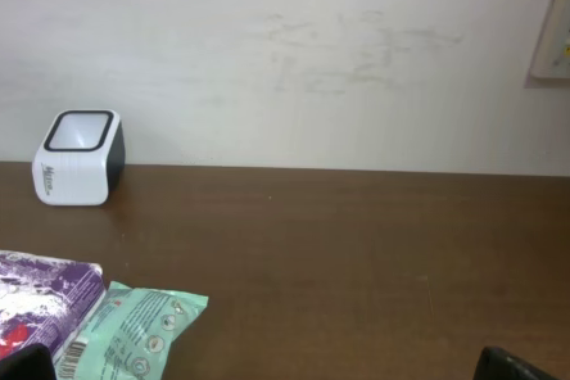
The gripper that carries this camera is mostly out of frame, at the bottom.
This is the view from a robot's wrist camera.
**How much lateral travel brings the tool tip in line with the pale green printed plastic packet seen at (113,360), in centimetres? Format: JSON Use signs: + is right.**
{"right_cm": -9.2}

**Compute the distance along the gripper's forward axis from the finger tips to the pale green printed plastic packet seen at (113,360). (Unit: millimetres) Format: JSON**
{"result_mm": 126}

